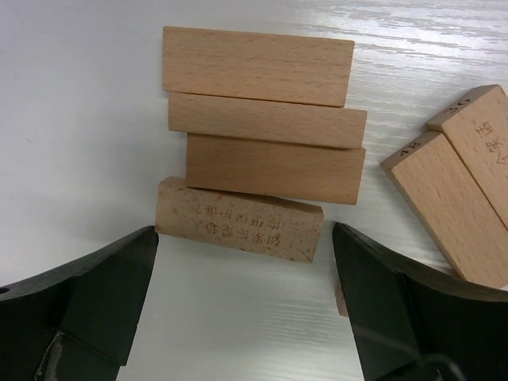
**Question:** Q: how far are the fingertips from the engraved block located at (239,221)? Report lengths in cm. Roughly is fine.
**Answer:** approx. 1 centimetre

